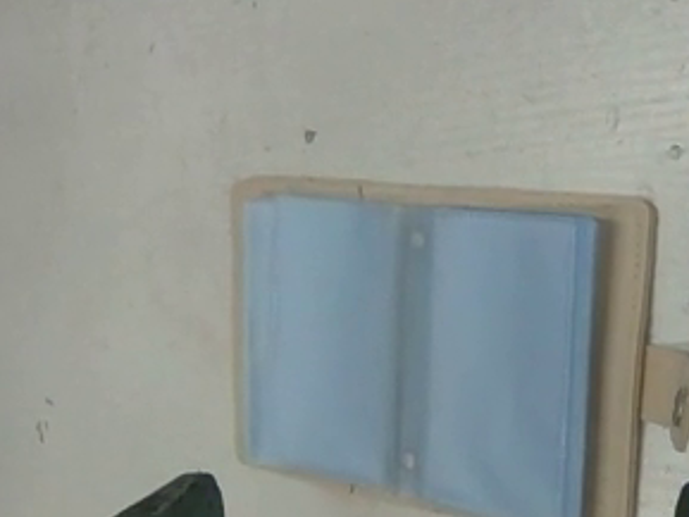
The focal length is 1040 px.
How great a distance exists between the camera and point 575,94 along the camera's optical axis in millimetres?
299

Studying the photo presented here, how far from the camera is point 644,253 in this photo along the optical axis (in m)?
0.285

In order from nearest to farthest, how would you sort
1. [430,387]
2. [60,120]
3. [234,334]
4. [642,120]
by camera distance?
[642,120]
[430,387]
[234,334]
[60,120]

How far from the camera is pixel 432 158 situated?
1.090 feet

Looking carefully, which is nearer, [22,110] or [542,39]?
[542,39]

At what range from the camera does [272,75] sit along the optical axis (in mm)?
373

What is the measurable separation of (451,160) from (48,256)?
209mm

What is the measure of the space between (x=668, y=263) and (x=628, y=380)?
0.035 meters

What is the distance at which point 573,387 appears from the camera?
0.297 m

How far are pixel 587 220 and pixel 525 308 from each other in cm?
3.3

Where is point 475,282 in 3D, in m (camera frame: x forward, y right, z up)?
(0.318, 0.041, -0.008)

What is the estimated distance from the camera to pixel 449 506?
32.9 centimetres

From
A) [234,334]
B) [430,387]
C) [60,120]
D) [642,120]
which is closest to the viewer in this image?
[642,120]

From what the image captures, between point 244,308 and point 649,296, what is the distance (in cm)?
15.7

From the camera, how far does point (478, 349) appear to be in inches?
12.51

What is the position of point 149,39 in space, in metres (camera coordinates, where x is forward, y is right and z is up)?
(0.412, -0.072, 0.082)

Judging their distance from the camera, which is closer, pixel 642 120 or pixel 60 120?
pixel 642 120

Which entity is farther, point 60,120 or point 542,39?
point 60,120

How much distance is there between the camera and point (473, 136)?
322 millimetres

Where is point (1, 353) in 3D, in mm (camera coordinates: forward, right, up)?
(487, -154, -44)

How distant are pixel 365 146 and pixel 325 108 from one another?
2.2 cm

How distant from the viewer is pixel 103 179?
43.4 cm

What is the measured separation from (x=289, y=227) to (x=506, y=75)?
0.312 ft
